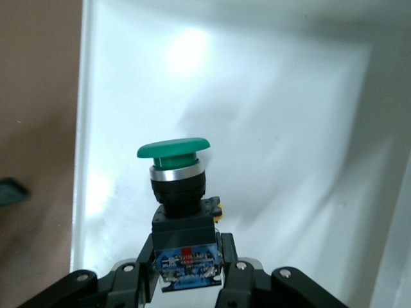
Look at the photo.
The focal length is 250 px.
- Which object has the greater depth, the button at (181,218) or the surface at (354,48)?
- The surface at (354,48)
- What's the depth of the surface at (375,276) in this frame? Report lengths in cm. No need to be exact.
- Approx. 22 cm
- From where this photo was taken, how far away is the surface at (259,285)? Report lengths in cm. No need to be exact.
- Approx. 11 cm
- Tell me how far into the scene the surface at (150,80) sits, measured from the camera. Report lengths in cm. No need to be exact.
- Approx. 20 cm
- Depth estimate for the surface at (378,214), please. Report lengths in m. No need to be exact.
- Approx. 0.21 m
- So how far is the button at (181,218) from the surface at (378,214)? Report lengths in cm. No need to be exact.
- Approx. 18 cm
